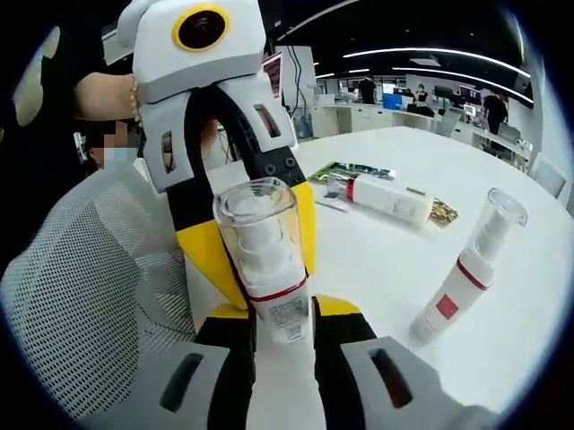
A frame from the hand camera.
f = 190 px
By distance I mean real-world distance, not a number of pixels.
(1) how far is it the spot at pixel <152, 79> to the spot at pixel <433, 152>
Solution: Roughly 0.70 m
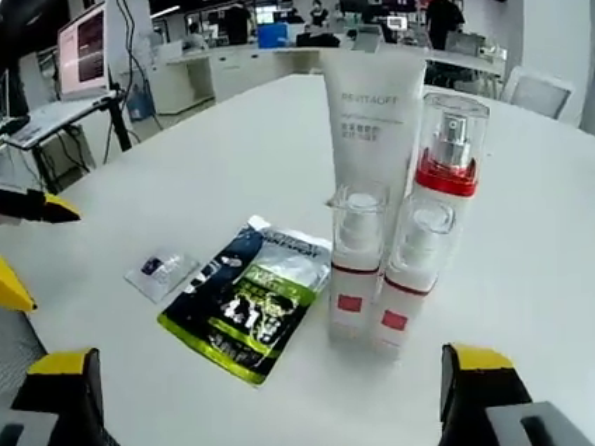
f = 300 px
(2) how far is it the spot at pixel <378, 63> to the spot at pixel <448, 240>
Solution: Roughly 0.10 m
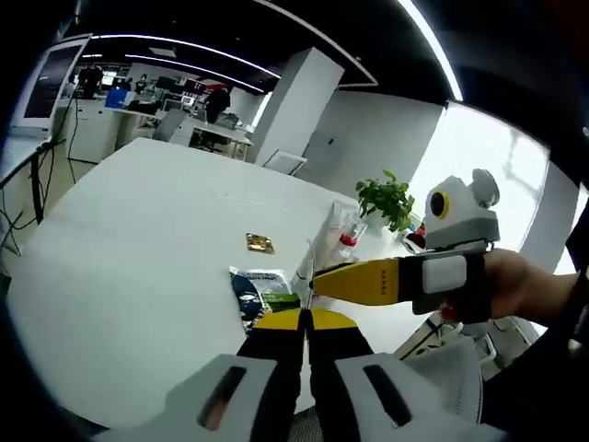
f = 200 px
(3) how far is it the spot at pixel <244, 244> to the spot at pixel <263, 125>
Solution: Roughly 2.89 m
